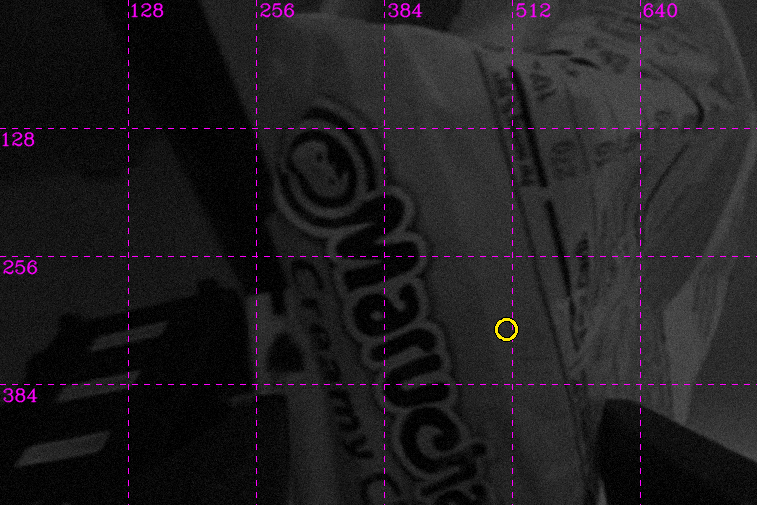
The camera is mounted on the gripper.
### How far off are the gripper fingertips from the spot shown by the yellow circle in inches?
1.1 inches

